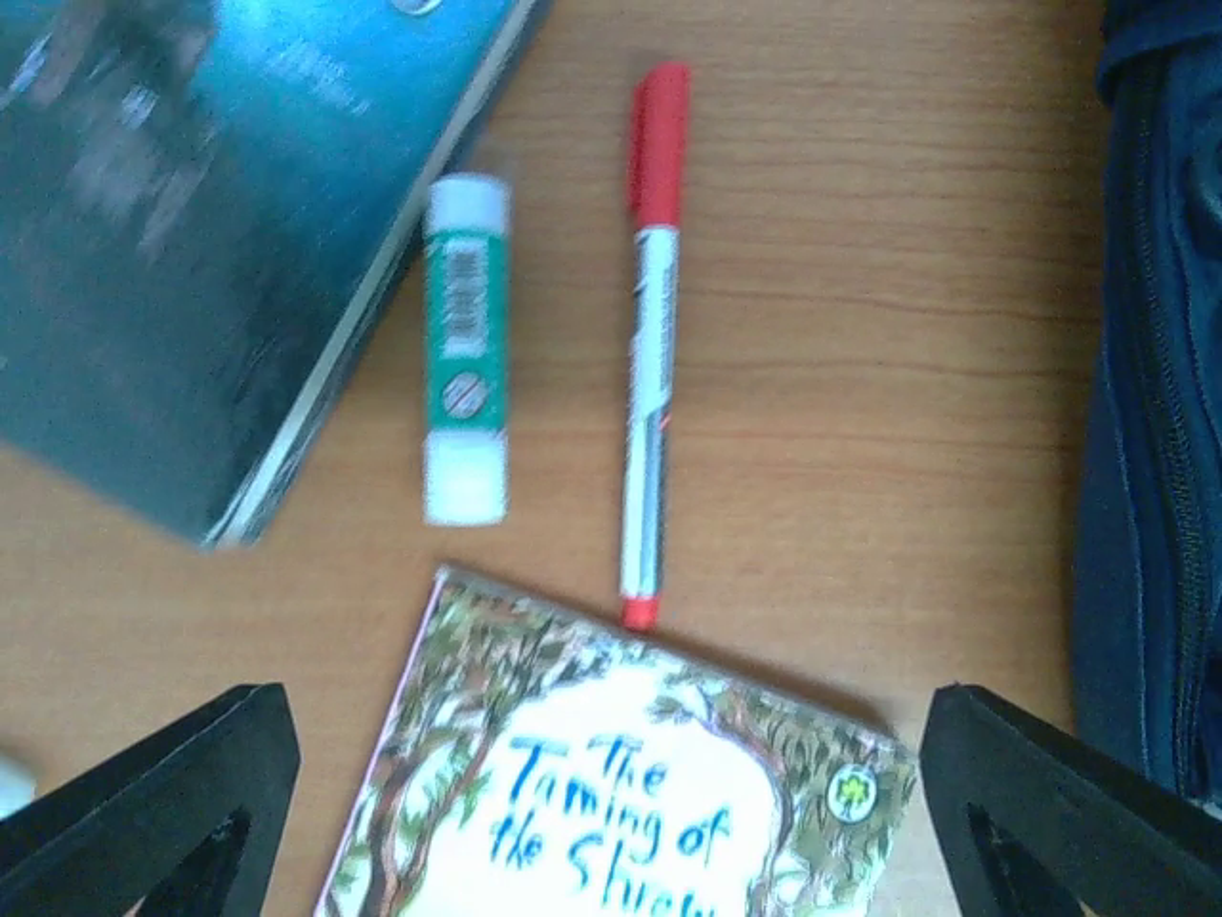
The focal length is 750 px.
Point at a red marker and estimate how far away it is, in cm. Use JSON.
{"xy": [659, 100], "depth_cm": 18.6}
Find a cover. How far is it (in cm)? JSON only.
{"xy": [569, 768], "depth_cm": 19.1}
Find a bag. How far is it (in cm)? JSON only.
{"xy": [1148, 564], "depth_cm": 16.4}
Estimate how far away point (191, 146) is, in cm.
17.3
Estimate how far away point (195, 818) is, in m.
0.073
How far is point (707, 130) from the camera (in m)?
0.197
